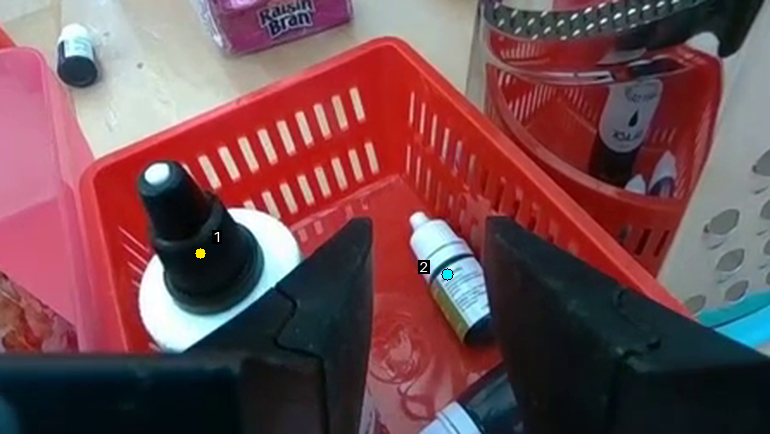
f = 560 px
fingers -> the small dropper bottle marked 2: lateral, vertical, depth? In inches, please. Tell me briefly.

0.5 inches to the right, 1.6 inches down and 1.9 inches forward to get there.

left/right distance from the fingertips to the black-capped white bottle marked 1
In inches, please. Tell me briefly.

Probably 1.4 inches to the left.

